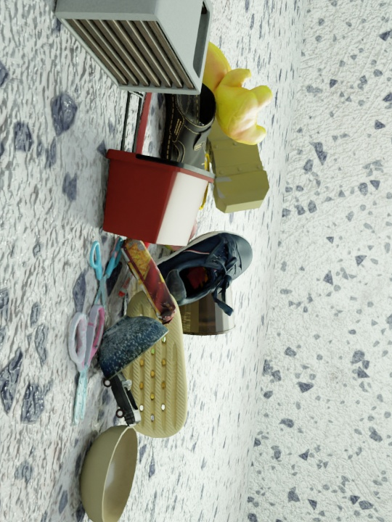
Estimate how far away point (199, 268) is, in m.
1.103
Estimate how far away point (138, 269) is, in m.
1.058
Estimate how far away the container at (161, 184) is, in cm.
92.2
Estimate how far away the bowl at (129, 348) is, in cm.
96.8
